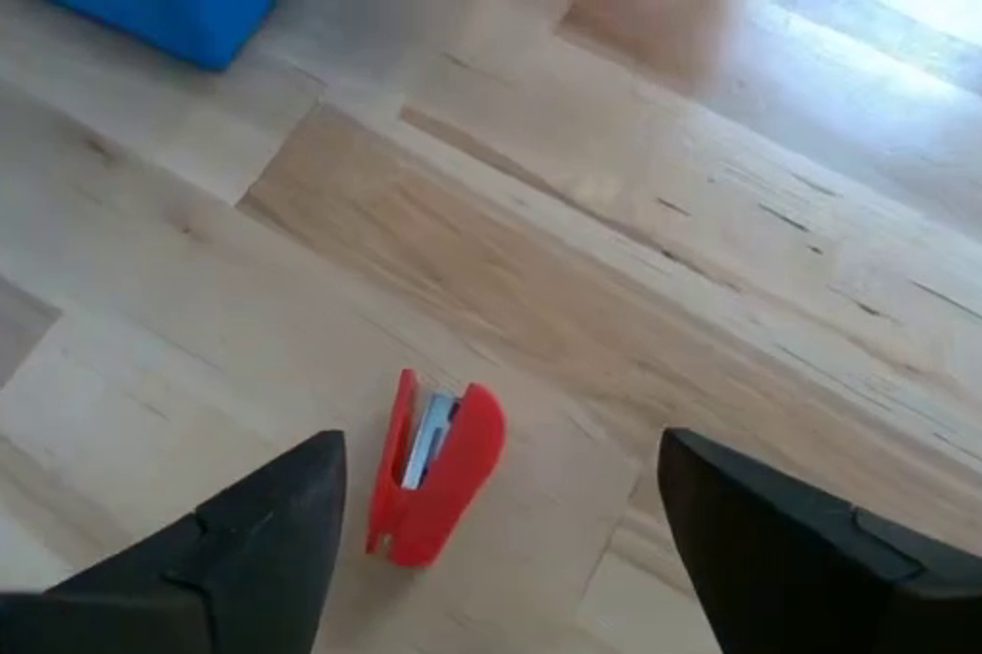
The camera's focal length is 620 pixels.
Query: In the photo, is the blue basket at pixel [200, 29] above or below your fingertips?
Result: In the photo, the blue basket at pixel [200, 29] is above the fingertips.
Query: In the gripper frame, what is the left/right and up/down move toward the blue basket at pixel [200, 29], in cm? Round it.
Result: Go 7 centimetres left and 8 centimetres up.
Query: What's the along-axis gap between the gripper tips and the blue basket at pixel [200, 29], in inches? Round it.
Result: Roughly 3 inches ahead of the tips.
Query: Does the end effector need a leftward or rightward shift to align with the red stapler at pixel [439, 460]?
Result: My answer: left.
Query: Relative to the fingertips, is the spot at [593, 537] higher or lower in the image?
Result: The spot at [593, 537] is lower in the image.
